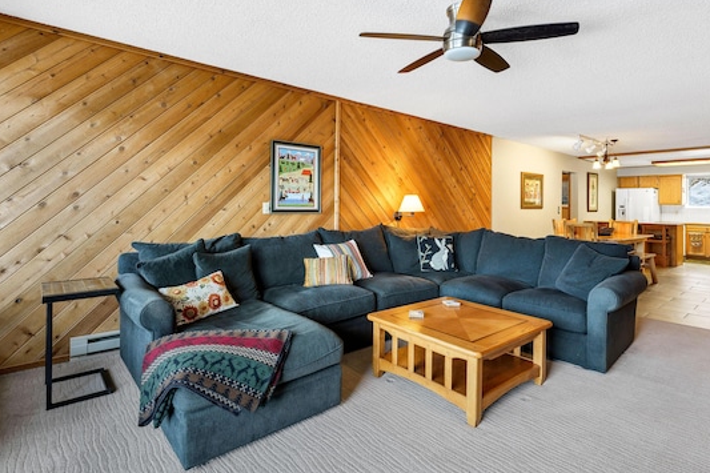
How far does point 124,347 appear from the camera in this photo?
3.06 metres

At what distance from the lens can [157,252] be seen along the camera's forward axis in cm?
317

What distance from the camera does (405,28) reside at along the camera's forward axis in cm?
274

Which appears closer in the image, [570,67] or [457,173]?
[570,67]

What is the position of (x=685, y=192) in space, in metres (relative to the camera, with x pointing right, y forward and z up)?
(8.35, 9.43, 1.12)

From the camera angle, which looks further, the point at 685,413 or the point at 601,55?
the point at 601,55

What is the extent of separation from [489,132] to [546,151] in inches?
89.1

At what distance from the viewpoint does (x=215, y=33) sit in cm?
301

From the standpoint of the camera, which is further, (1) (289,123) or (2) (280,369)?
(1) (289,123)

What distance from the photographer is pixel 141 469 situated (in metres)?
1.93

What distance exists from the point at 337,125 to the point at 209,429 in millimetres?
3553

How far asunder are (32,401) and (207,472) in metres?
1.49

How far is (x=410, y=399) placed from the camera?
2524 millimetres

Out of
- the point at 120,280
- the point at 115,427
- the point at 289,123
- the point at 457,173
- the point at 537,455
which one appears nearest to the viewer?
the point at 537,455

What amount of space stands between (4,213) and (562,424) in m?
3.90

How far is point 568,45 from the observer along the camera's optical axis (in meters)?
2.91

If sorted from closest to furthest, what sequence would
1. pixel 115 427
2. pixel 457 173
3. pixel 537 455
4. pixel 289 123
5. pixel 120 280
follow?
pixel 537 455, pixel 115 427, pixel 120 280, pixel 289 123, pixel 457 173

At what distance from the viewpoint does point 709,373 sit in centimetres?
280

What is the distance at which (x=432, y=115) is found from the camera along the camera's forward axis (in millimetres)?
5338

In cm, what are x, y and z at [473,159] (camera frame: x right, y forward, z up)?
(198, 643, 129)

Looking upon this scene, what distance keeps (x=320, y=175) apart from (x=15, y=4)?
273 cm

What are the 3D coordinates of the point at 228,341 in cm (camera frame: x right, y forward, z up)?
(-66, 217, -55)

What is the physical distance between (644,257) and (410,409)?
18.3 ft
